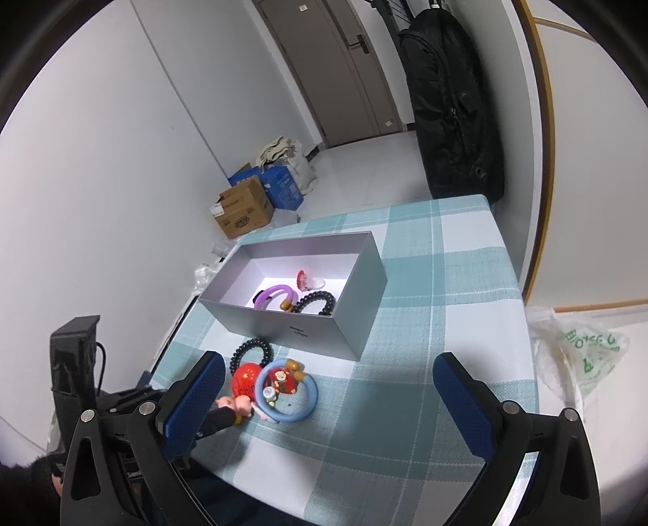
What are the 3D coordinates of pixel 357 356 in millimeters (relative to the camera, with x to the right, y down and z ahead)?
(23, 62, 197)

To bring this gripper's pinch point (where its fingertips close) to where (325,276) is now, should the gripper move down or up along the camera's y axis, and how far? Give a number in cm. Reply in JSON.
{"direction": "up", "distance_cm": 4.2}

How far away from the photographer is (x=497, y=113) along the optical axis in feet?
0.96

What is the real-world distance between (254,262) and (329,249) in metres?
0.12

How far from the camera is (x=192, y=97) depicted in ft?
3.28

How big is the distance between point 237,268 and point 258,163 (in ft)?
4.55

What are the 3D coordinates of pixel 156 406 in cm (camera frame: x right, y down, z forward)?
(-5.8, 4.2, 6.1)

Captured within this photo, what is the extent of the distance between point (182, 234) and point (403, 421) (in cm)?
124.7

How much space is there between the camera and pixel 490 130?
0.32 metres

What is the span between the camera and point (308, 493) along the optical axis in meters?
0.13

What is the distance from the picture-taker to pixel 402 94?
5.766ft

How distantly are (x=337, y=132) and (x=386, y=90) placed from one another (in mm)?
701

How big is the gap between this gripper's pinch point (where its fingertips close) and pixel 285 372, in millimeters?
86

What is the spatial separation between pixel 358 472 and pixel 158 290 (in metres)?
1.15

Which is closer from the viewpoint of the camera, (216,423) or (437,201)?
(216,423)

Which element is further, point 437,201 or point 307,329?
point 437,201

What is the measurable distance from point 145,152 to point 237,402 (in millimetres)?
1236

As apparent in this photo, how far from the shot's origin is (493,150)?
0.34 m

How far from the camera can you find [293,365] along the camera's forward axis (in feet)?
0.67

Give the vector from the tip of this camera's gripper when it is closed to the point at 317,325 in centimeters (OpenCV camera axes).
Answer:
(-1.0, -0.4, 4.8)

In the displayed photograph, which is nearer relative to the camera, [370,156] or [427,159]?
[427,159]

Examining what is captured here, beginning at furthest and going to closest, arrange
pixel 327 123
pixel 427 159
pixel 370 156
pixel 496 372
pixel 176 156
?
pixel 327 123 > pixel 370 156 > pixel 176 156 > pixel 427 159 > pixel 496 372

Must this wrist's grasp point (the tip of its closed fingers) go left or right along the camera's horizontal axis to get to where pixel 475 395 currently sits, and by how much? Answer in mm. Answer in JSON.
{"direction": "right", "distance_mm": 48}

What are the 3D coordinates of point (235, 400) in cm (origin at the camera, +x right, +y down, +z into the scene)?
(-8.5, 10.8, 19.5)

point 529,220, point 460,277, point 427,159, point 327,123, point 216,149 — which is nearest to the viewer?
point 460,277

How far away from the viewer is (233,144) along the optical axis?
135.3cm

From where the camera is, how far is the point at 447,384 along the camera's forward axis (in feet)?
0.28
